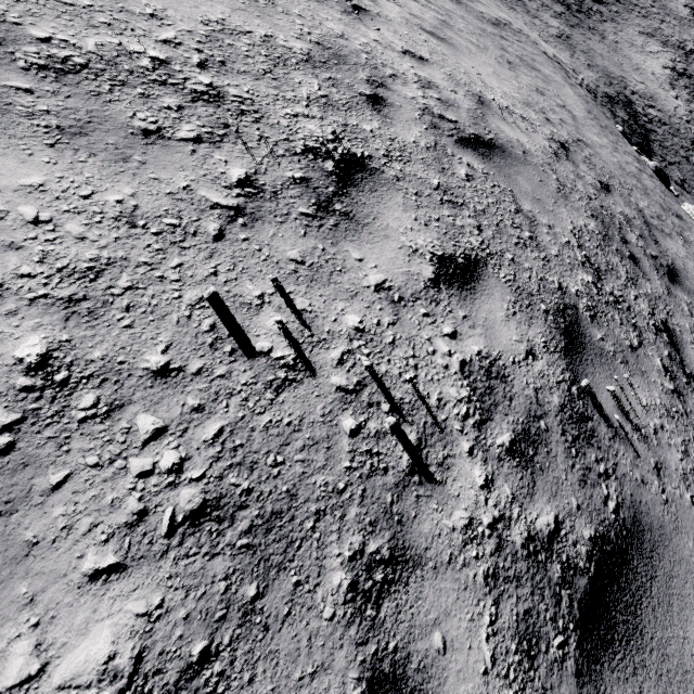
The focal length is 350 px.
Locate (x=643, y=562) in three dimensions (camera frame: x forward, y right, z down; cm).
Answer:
(191, 163, 119)

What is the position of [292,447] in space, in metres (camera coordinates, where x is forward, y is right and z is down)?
(1.32, -0.21, 0.38)

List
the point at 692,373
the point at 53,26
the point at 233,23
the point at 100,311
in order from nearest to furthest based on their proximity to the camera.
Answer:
the point at 100,311 → the point at 53,26 → the point at 233,23 → the point at 692,373

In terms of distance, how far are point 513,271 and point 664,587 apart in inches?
85.8

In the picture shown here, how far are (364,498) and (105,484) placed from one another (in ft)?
2.86

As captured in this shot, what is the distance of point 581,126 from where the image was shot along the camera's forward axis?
8844 millimetres

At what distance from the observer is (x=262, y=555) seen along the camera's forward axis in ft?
3.66

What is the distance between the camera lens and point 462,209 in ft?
9.70

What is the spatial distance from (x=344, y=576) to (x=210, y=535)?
18.7 inches

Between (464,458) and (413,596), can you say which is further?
(464,458)

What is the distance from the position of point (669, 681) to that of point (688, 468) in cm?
167

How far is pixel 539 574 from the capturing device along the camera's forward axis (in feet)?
5.12

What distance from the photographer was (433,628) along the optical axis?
125cm

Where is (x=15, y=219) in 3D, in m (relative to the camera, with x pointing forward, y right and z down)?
(1.28, -1.22, -0.47)

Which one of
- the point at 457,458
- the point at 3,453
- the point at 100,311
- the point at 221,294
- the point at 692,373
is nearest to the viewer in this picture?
the point at 3,453

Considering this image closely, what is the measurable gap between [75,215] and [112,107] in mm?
793

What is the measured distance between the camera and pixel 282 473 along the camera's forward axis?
4.14ft

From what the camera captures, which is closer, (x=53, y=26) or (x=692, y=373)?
(x=53, y=26)

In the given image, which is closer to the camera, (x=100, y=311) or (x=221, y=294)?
(x=100, y=311)

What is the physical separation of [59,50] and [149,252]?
1.38 meters

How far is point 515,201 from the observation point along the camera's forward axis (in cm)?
362

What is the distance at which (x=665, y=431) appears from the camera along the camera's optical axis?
2.79m

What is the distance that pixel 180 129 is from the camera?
1903 mm
